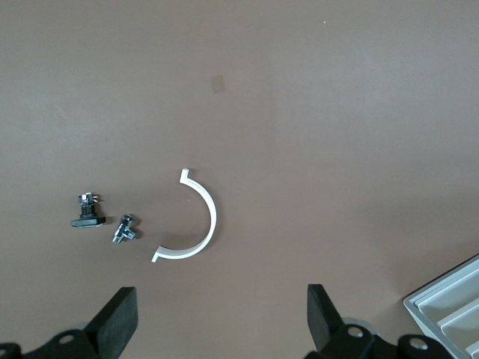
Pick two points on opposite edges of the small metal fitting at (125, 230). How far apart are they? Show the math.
Actual span ≈ 3.6 cm
Edges: (118, 227), (135, 234)
Apparent span = √((135 - 118)² + (234 - 227)²) = 18 px
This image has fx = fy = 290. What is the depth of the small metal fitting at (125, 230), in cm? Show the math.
Depth = focal length × actual span / apparent span = 290 × 3.6 / 18 = 58.0 cm
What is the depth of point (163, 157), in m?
0.548
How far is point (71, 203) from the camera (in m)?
0.567
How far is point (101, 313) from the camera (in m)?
0.122
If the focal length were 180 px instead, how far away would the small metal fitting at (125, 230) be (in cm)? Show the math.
Depth = focal length × actual span / apparent span = 180 × 3.6 / 18 = 36.0 cm
